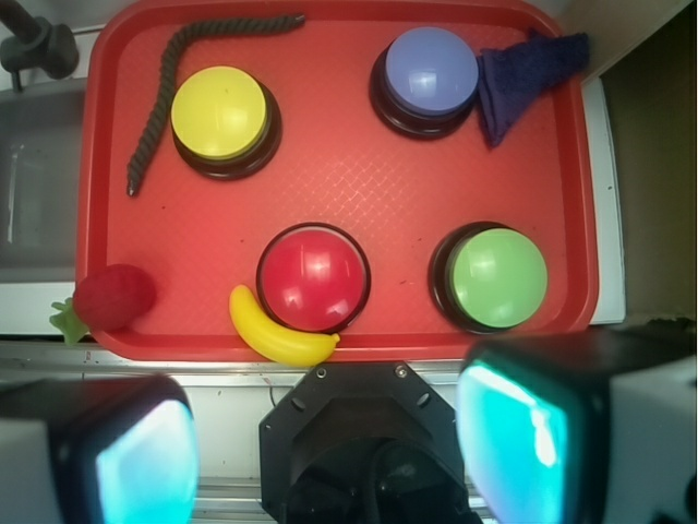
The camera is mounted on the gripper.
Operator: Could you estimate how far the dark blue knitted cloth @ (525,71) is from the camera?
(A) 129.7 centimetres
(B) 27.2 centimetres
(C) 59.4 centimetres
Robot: B
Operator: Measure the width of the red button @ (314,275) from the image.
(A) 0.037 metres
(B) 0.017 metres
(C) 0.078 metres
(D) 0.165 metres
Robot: C
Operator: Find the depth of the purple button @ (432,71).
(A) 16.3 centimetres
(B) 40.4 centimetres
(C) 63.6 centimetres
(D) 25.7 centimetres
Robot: D
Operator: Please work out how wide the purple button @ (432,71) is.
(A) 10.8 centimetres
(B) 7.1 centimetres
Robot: B
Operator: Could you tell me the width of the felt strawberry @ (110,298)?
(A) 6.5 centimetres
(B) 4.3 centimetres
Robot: B
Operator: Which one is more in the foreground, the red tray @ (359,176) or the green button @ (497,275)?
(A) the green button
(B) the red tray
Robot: A
